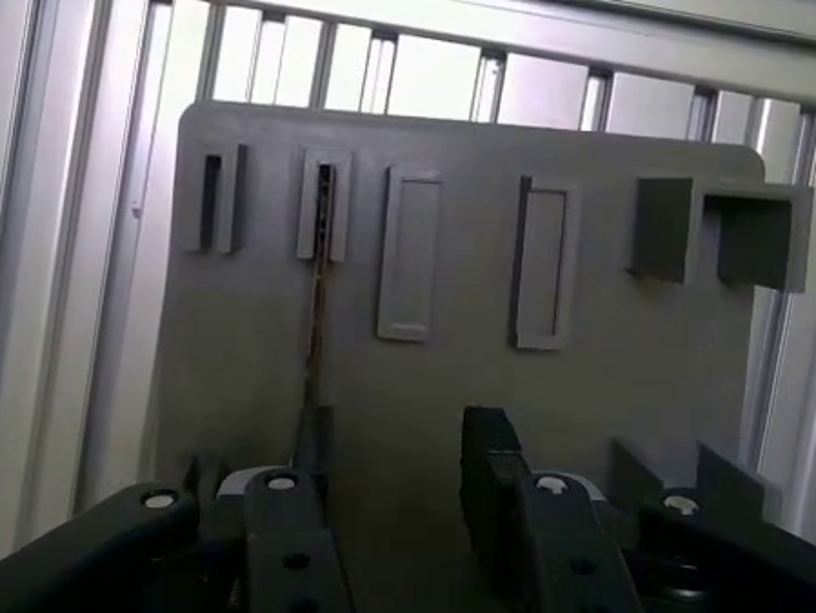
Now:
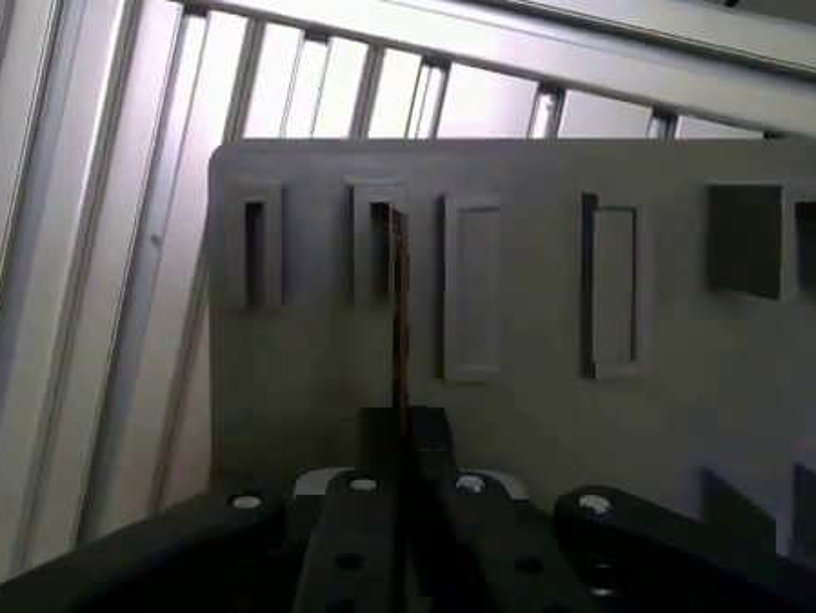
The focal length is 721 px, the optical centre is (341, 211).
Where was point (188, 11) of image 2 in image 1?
[154, 0]
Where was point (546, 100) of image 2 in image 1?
[489, 65]
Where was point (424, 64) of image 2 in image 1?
[374, 37]
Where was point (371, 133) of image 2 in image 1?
[328, 102]
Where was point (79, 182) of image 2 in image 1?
[62, 162]
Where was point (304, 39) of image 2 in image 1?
[262, 19]
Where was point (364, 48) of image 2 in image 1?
[318, 25]
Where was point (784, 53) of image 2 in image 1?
[711, 10]
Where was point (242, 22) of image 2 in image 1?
[205, 7]
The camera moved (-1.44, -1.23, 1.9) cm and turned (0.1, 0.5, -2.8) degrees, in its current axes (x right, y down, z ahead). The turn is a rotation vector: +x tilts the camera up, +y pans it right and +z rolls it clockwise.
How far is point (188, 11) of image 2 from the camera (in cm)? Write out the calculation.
In image 1: (154, 0)
Lens distortion: small
With the camera's turn undone = (154, 0) rotated by (-0.1, -0.5, 2.8) degrees = (158, -8)
Parallax in x = 158 - 188 = -30 px
Pixels from centre = 158 - 341 = -183 px
Depth = (focal length × move right - pixels from centre × move ahead) / parallax = (721 × (-1.44) - (-183) × 1.9) / (-30) = (-1038.24 - (-347.7)) / (-30) = -690.54 / (-30) = 23.0 cm
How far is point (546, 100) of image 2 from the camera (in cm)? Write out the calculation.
In image 1: (489, 65)
Lens distortion: small
With the camera's turn undone = (489, 65) rotated by (-0.1, -0.5, 2.8) degrees = (489, 74)
Parallax in x = 489 - 546 = -57 px
Pixels from centre = 489 - 341 = 148 px
Depth = (focal length × move right - pixels from centre × move ahead) / parallax = (721 × (-1.44) - 148 × 1.9) / (-57) = (-1038.24 - 281.2) / (-57) = -1319.44 / (-57) = 23.1 cm
